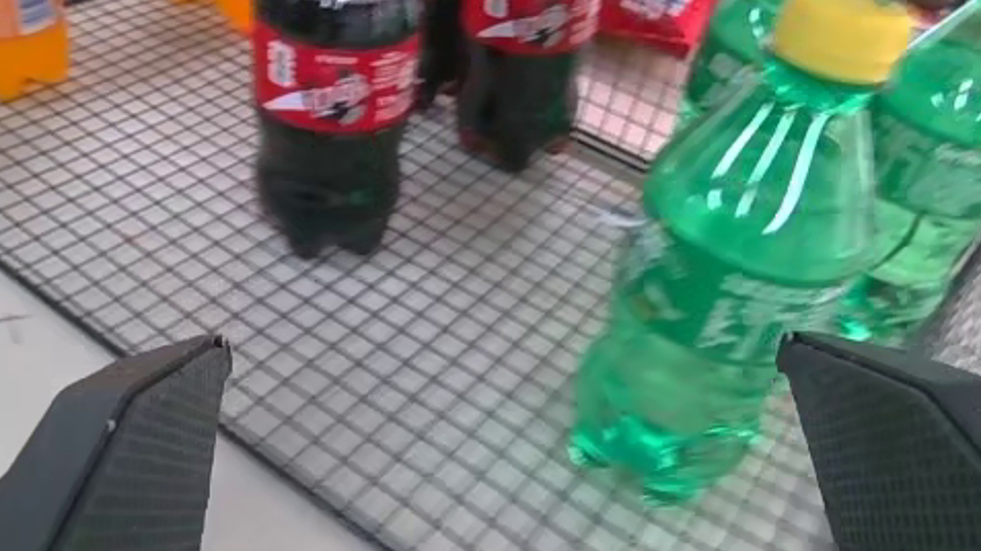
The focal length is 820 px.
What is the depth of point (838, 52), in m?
0.183
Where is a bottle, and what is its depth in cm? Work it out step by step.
Pixel: (749, 249)
Opposite edges: (644, 204), (851, 277)
Apparent size = √((851 - 644)² + (277 - 204)²) = 219 px
Real size ≈ 5.5 cm
Depth = focal length · real size / apparent size = 820 · 5.5 / 219 = 20.6 cm
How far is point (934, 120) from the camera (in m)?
0.280
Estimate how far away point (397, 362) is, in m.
0.306
